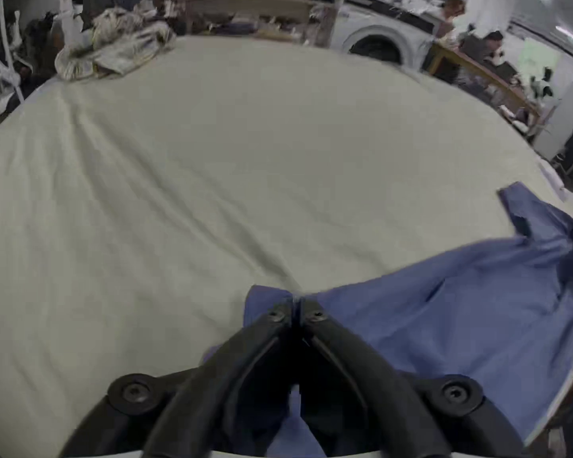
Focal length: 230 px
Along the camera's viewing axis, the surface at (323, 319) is 9.3 centimetres out.
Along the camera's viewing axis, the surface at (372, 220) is 21.6 centimetres out.
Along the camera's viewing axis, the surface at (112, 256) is 15.4 centimetres out.
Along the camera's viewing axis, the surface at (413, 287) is 16.4 centimetres out.
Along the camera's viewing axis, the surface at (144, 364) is 12.1 centimetres out.
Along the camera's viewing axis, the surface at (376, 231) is 20.9 centimetres out.
